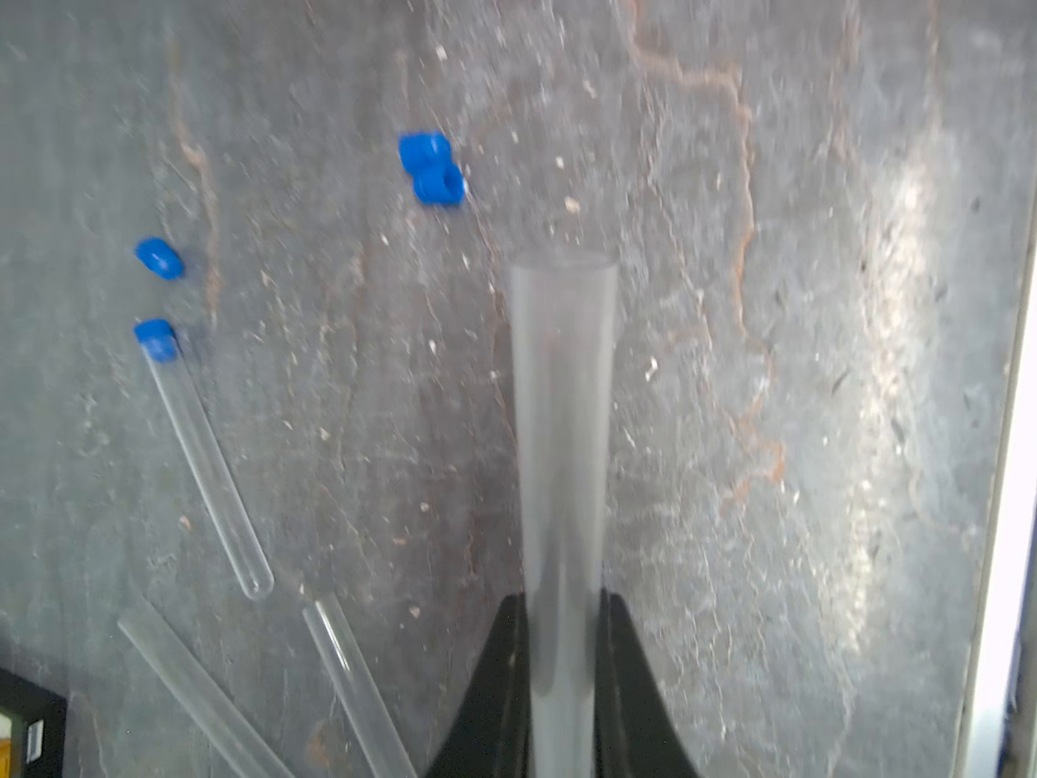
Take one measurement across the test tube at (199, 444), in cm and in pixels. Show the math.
True size ≈ 16.2 cm
Endpoints: (149, 320), (263, 598)
Size in pixels = √((263 − 149)² + (598 − 320)²) = 300 px
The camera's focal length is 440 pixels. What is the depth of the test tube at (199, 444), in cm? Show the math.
Distance from the camera = focal length × true size ÷ size in pixels = 440 × 16.2 ÷ 300 = 23.8 cm
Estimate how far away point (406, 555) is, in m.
0.207
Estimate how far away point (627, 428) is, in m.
0.178
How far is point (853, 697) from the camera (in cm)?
15.3
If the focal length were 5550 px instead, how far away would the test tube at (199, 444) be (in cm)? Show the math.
Distance from the camera = focal length × true size ÷ size in pixels = 5550 × 16.2 ÷ 300 = 299.7 cm
